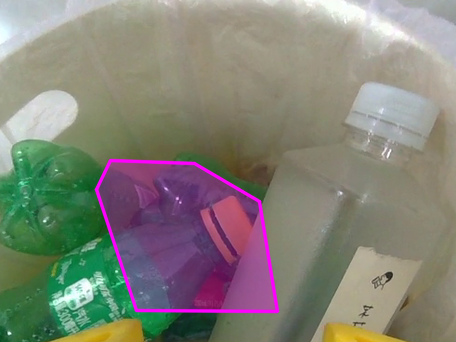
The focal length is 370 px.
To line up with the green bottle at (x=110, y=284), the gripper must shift left.
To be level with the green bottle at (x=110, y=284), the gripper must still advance 5.8 centimetres.
